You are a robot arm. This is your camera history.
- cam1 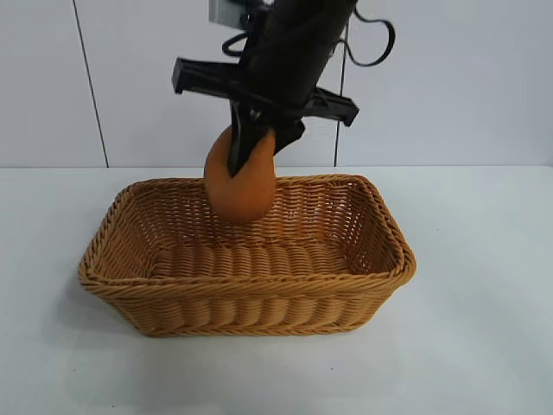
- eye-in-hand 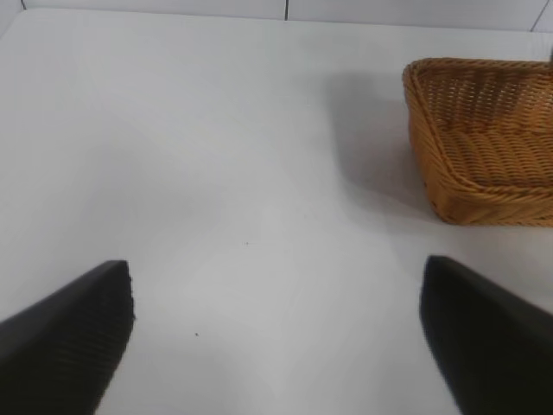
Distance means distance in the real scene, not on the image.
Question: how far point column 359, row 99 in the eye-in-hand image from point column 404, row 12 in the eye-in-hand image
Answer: Measured point to point, point column 359, row 99 in the eye-in-hand image and point column 404, row 12 in the eye-in-hand image are 20.8 cm apart.

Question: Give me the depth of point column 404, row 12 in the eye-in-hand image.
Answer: The camera is separated from point column 404, row 12 in the eye-in-hand image by 68.3 cm.

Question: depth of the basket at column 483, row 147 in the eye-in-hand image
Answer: The distance between the camera and the basket at column 483, row 147 in the eye-in-hand image comes out to 51.3 cm.

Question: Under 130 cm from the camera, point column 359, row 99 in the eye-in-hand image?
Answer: yep

